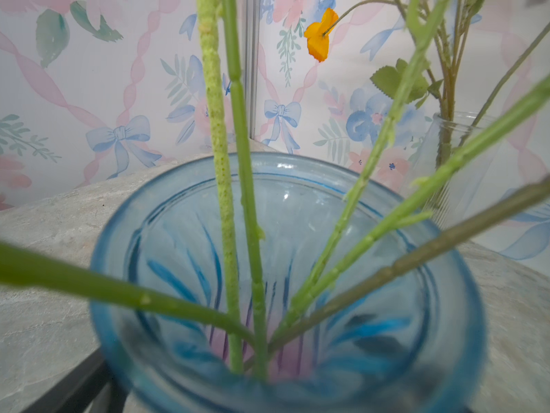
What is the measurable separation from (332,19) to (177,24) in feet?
1.173

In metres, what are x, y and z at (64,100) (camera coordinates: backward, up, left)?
(-0.413, 0.198, 0.419)

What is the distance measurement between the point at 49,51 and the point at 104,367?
1.843 ft

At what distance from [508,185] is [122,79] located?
743 millimetres

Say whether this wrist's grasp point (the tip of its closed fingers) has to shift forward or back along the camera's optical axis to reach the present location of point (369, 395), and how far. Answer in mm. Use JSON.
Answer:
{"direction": "back", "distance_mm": 30}

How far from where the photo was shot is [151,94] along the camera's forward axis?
20.80 inches

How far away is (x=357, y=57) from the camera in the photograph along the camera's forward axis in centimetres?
50.1

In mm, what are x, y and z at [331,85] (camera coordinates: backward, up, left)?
(-557, 264, -126)

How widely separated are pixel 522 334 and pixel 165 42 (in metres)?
0.759

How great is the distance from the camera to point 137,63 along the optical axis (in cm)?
48.1

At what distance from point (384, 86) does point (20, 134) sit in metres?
0.609

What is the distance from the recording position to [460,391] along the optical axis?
0.186 ft

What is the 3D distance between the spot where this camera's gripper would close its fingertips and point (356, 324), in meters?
0.043

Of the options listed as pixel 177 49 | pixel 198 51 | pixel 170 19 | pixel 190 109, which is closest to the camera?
pixel 170 19

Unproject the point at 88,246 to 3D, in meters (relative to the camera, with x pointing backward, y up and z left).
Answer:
(-0.329, -0.059, 0.292)

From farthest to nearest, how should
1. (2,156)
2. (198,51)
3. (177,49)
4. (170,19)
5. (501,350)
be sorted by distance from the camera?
(198,51)
(177,49)
(170,19)
(2,156)
(501,350)

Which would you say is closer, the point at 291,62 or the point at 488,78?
the point at 488,78

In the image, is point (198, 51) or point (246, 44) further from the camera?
point (246, 44)

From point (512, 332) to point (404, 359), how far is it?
0.360 meters

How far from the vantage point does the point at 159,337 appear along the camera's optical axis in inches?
2.31

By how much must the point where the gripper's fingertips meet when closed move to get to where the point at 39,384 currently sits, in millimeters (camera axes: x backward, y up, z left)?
(-101, -110, 213)

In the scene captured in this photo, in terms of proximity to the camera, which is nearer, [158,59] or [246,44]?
[158,59]

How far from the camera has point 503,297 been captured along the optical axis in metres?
0.352

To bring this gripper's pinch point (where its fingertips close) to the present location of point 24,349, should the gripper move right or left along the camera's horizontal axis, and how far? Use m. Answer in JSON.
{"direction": "left", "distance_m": 0.253}

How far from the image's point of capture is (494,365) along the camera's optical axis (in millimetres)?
275

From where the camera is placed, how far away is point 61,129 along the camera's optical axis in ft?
1.400

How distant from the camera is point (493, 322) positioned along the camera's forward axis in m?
0.318
